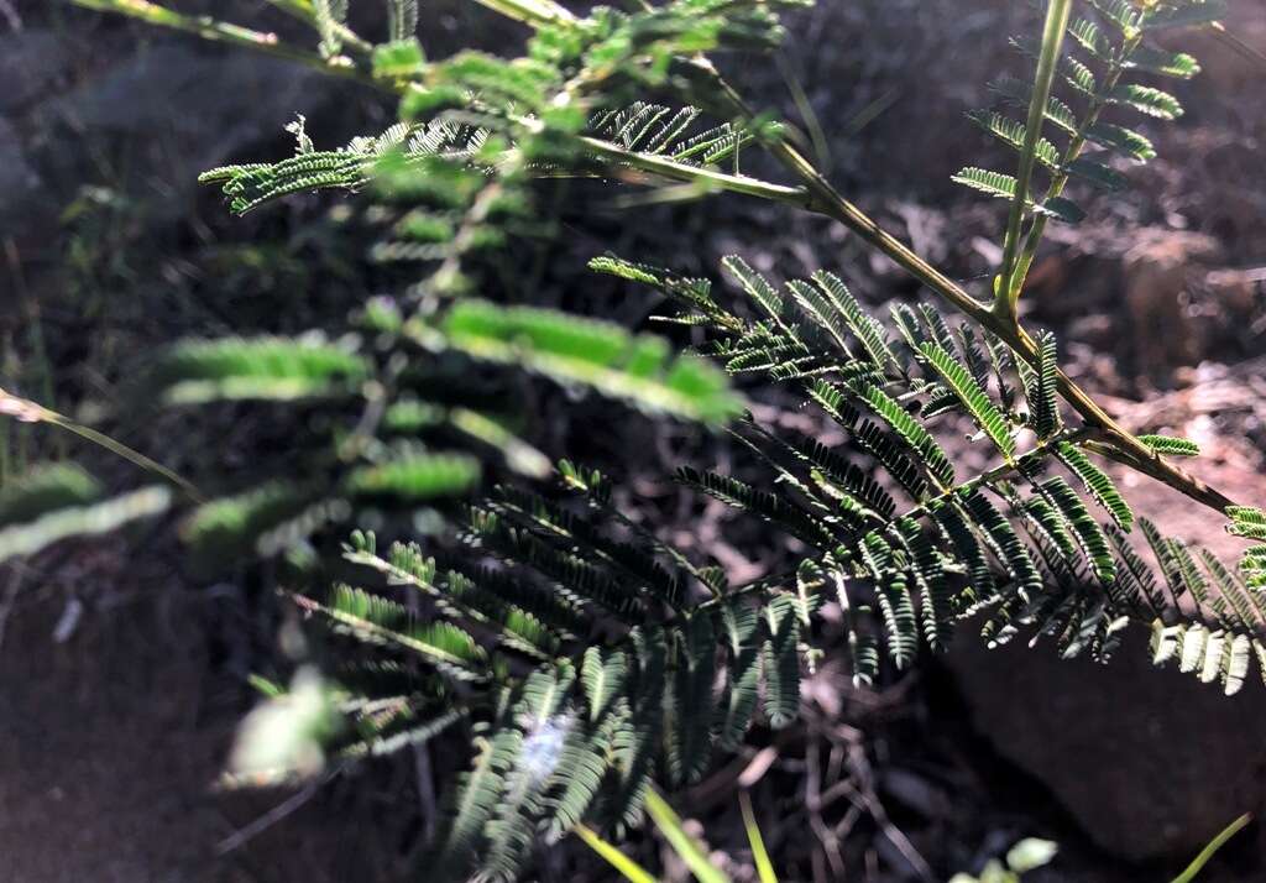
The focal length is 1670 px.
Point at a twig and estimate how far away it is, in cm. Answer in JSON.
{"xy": [273, 815], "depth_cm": 33.9}
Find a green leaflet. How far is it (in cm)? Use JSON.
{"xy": [592, 359], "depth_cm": 16.9}
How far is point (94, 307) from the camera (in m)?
0.387
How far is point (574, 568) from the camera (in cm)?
21.2
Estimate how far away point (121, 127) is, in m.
0.405
